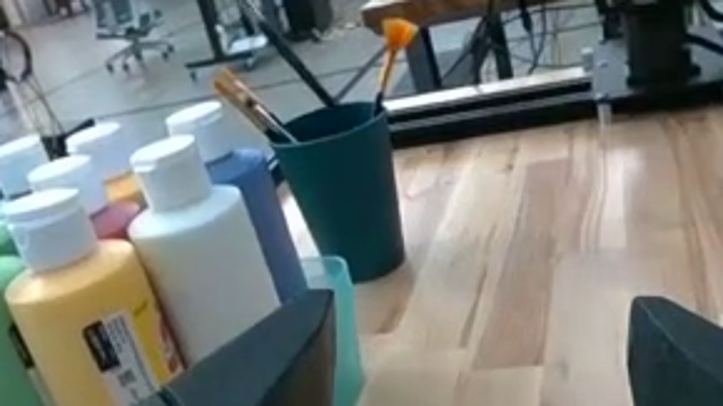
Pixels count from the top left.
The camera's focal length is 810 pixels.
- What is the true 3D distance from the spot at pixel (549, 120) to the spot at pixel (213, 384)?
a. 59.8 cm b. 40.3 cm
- a.
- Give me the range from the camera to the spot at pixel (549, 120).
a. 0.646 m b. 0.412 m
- a.
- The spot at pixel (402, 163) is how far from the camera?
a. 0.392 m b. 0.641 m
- b.
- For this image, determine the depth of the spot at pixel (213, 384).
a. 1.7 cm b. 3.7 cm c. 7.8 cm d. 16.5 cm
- c.
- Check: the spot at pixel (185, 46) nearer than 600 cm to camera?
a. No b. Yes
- b.
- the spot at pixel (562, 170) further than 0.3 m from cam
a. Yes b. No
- a.
